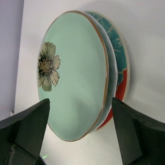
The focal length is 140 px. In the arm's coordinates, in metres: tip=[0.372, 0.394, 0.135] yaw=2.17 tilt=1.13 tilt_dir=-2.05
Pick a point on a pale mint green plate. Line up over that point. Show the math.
Pale mint green plate: pixel (74, 72)
Spot straight below the gripper: (95, 100)
Gap right in the image ≈ -0.045 m
Gap up in the image ≈ 0.039 m
Image right, in the arm's axes = (cos(yaw), sin(yaw)) = (cos(2.17), sin(2.17)) = (-0.564, 0.826)
Image up, in the arm's axes = (-sin(yaw), cos(yaw)) = (-0.826, -0.564)
Move = gap right × image right + gap up × image up = -0.045 × (-0.564, 0.826) + 0.039 × (-0.826, -0.564) = (-0.007, -0.059) m
Target = tip + move = (0.372, 0.394) + (-0.007, -0.059) = (0.365, 0.335) m
Length of the move = √((-0.007)² + (-0.059)²) = 0.059 m
Lined up before the move (within 0.02 m)? 0.059 ≥ 0.02, so no
